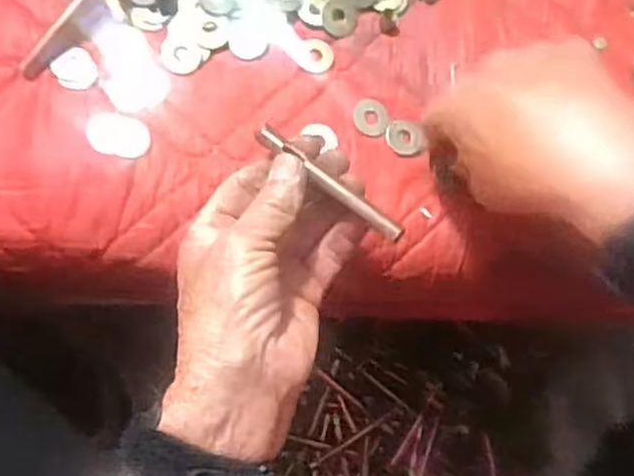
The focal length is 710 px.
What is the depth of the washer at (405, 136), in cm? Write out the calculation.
Opposite edges: (385, 138), (425, 138)
Real size: about 2.4 cm
Size in pixels = 425 - 385 = 40 px
Distance = focal length * real size / size in pixels = 710 * 2.4 / 40 = 42.6 cm
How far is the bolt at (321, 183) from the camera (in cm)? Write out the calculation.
Opposite edges: (258, 130), (400, 238)
Real size: about 8.8 cm
Size in pixels = sqrt((400 - 258)^2 + (238 - 130)^2) = 178 px
Distance = focal length * real size / size in pixels = 710 * 8.8 / 178 = 35.1 cm
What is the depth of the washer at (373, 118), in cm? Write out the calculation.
Opposite edges: (371, 98), (371, 137)
Real size: about 2.3 cm
Size in pixels = 137 - 98 = 39 px
Distance = focal length * real size / size in pixels = 710 * 2.3 / 39 = 41.9 cm
